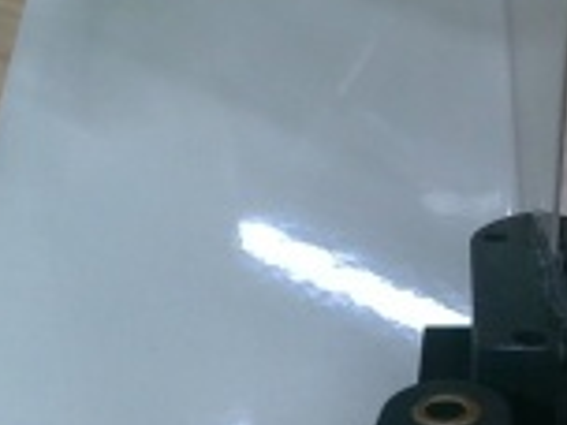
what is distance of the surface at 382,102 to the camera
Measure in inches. 5.1
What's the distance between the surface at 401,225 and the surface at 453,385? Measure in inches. 1.8
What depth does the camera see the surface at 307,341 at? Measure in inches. 4.2
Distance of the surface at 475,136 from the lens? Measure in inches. 4.8
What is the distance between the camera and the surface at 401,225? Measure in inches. 4.5
